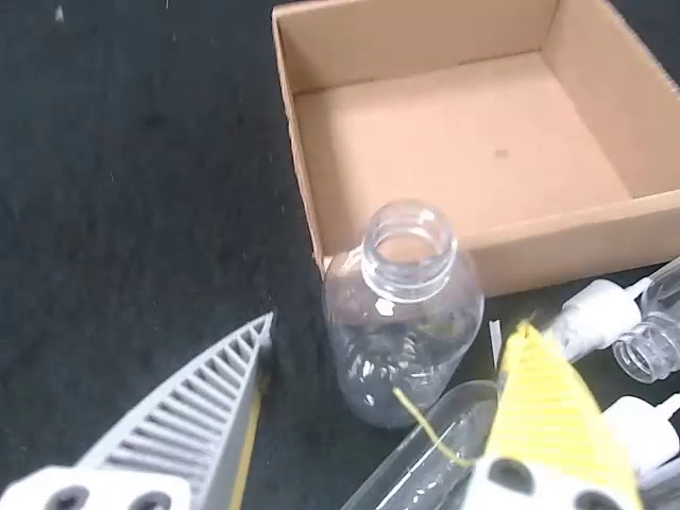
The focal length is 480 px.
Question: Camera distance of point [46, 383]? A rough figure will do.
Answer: The depth is 22 cm.

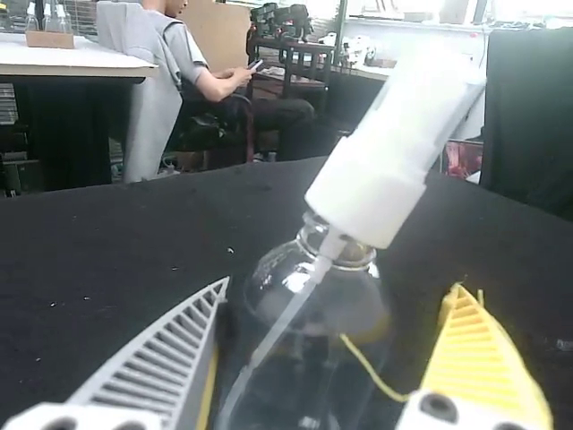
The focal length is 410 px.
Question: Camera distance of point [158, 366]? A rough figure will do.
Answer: The depth is 9 cm.

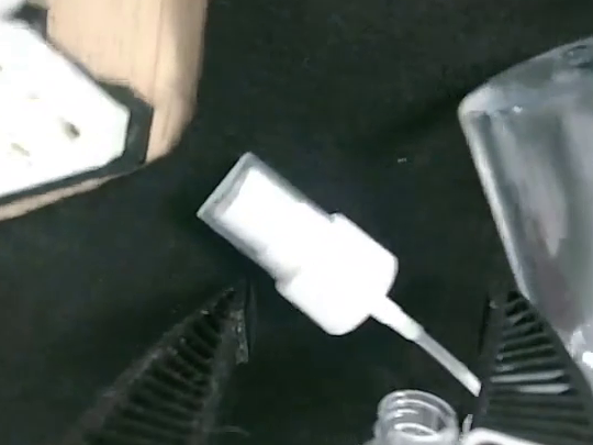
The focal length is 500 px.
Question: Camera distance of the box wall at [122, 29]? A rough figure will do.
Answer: The depth is 11 cm.

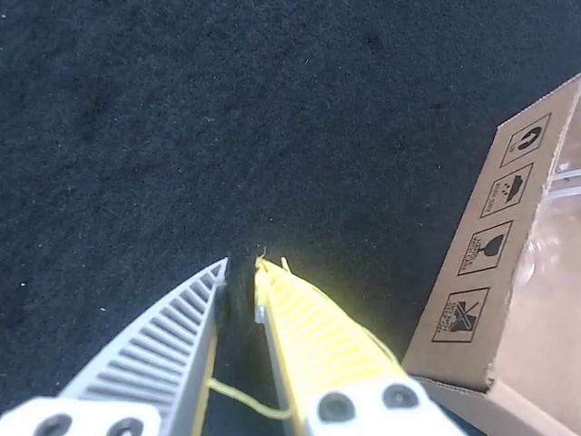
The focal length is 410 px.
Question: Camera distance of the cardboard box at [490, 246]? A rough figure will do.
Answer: The depth is 17 cm.

